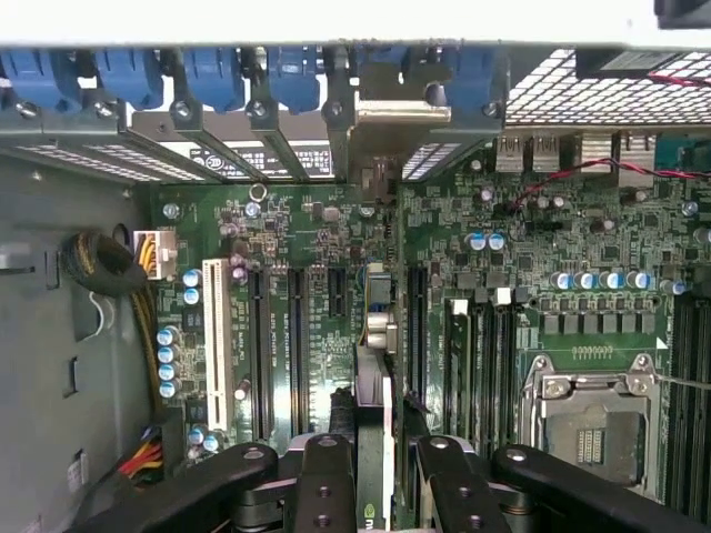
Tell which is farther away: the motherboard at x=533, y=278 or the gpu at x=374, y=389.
The motherboard, I'd say.

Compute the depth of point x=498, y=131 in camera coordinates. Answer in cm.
12 centimeters.

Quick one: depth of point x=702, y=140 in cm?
Roughly 21 centimeters.

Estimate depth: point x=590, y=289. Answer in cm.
23 centimeters from the camera.

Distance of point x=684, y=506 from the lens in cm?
About 24 centimeters from the camera.

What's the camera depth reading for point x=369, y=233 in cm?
Looks like 23 centimeters.

